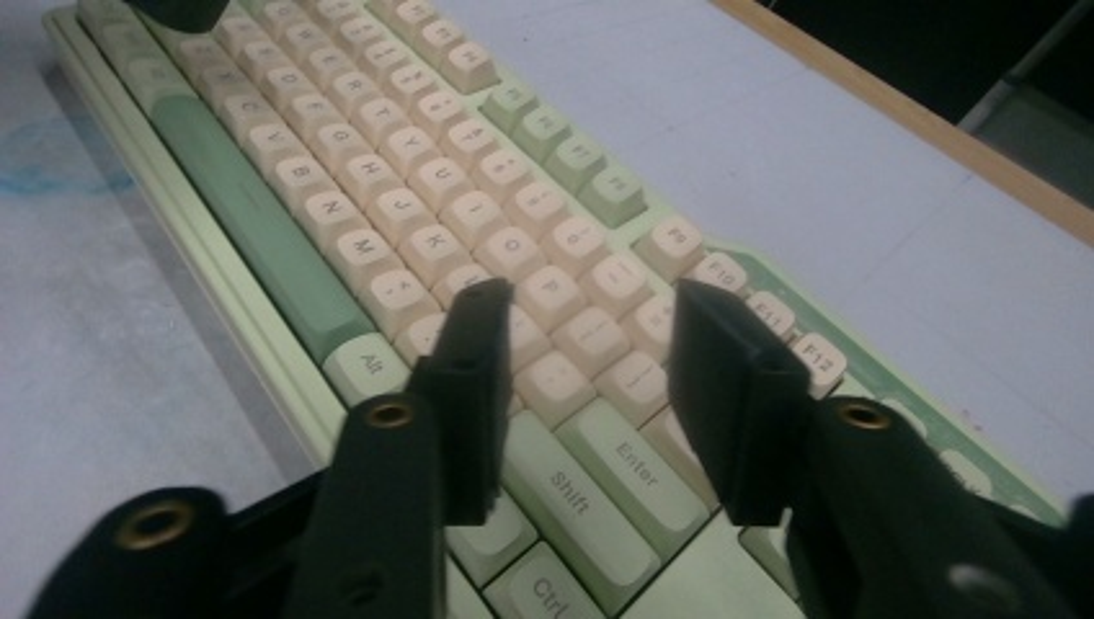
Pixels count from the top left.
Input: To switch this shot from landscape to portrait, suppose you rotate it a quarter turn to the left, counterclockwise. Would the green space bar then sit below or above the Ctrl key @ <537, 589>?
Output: below
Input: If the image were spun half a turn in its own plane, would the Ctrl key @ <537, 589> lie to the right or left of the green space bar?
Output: left
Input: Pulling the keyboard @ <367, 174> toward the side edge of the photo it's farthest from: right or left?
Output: right
